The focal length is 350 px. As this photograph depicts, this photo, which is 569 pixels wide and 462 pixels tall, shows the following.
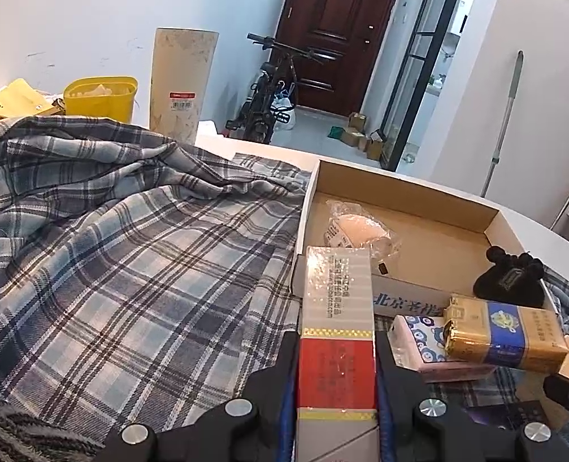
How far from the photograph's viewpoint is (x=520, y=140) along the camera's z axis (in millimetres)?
1366

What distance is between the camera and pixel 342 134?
3.27m

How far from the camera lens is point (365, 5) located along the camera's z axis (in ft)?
10.90

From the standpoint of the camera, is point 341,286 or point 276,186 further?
point 276,186

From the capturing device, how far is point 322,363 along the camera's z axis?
0.318ft

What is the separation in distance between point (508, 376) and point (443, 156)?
1.46 metres

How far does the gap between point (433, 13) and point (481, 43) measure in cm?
135.8

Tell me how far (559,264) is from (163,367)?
0.56 meters

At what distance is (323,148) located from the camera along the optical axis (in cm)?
294.1

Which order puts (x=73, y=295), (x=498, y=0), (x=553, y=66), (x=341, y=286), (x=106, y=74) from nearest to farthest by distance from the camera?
(x=341, y=286) → (x=73, y=295) → (x=106, y=74) → (x=498, y=0) → (x=553, y=66)

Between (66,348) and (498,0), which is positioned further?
(498,0)

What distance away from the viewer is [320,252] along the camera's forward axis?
0.12m

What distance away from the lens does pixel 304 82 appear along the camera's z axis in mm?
3896

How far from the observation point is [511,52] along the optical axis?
116.8 centimetres

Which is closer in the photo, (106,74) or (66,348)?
(66,348)

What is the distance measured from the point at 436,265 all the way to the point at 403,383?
271 millimetres

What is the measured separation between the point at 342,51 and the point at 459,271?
399.2cm

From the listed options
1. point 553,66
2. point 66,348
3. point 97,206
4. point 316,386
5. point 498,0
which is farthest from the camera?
point 553,66

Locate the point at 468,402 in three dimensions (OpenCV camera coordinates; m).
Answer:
(0.125, 0.119, 0.195)

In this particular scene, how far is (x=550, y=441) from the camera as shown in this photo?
0.05 m

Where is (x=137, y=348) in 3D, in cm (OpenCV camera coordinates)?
(-9.3, 7.0, 19.4)

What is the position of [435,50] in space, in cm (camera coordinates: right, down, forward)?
(103.0, -132.6, 208.7)

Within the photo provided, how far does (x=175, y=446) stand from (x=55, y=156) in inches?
11.27
